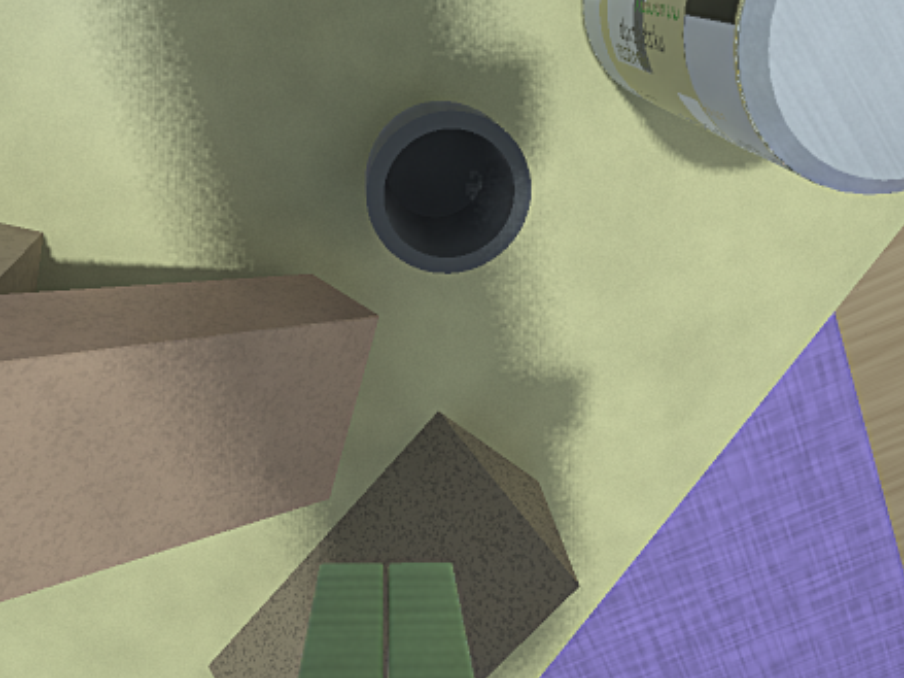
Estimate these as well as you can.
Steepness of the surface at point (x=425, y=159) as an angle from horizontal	0°
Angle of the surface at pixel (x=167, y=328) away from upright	0°
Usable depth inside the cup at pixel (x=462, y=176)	33 mm
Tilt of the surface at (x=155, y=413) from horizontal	41°
